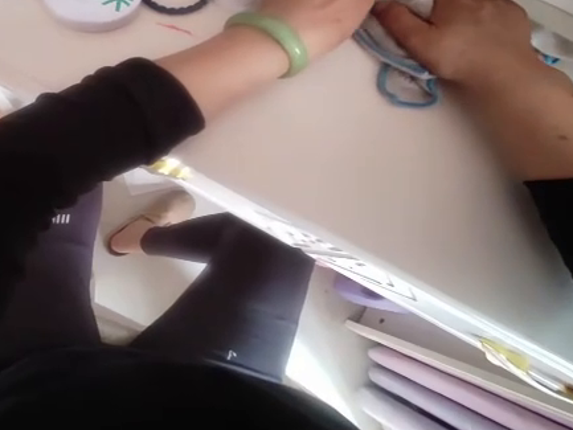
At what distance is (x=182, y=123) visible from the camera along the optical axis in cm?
23.7

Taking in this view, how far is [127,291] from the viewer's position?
88.4 cm

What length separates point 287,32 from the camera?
24.0cm

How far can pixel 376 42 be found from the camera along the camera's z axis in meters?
0.341

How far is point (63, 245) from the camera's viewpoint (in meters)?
0.466

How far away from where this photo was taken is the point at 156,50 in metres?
0.274

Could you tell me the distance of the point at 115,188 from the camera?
932mm

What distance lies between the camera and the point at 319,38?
275 mm
